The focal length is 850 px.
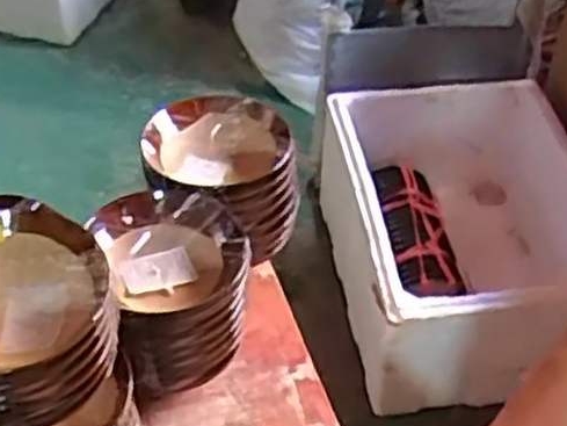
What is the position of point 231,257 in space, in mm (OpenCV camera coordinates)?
(-50, 42, 811)

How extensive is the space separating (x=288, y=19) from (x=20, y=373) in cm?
190.1

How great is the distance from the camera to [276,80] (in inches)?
97.46

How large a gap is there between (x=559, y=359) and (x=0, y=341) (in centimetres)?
41.0

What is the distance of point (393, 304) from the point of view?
139.8 cm

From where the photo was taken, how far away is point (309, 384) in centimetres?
92.4

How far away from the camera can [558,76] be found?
167.0 cm

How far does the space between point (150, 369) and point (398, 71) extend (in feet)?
3.769

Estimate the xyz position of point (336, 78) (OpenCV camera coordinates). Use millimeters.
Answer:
(111, -280, 1808)

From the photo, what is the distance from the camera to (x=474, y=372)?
1.473 meters

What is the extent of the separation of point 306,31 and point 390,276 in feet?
3.713

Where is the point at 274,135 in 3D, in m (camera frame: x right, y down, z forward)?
(-0.010, -0.085, 0.951)

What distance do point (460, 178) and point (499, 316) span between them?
0.547m

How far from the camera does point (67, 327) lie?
25.71 inches

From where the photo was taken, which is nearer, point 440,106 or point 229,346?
point 229,346

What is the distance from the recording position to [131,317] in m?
0.764

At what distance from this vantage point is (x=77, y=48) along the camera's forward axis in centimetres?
271.9

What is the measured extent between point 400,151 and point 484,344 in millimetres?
507

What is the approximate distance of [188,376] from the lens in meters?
0.849

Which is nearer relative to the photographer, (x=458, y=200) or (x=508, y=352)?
(x=508, y=352)

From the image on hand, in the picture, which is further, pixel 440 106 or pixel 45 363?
pixel 440 106

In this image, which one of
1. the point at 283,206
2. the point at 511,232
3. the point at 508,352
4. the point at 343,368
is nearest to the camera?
the point at 283,206

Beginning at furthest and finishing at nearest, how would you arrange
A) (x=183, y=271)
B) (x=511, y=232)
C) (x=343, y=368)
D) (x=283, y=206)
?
(x=511, y=232)
(x=343, y=368)
(x=283, y=206)
(x=183, y=271)
